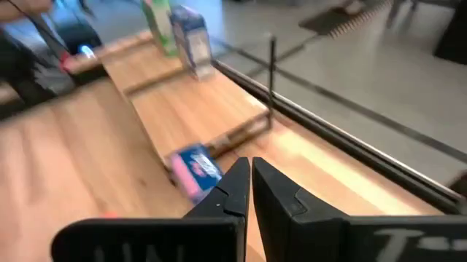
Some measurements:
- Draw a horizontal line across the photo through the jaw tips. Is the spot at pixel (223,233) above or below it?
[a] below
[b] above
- [a]
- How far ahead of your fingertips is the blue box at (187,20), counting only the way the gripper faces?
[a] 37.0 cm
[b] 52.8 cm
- [a]
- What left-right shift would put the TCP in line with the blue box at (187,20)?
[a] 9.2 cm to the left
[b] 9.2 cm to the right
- [a]
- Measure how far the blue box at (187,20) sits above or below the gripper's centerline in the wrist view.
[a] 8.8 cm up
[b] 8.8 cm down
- [a]
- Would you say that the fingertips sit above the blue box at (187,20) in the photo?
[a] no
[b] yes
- [a]
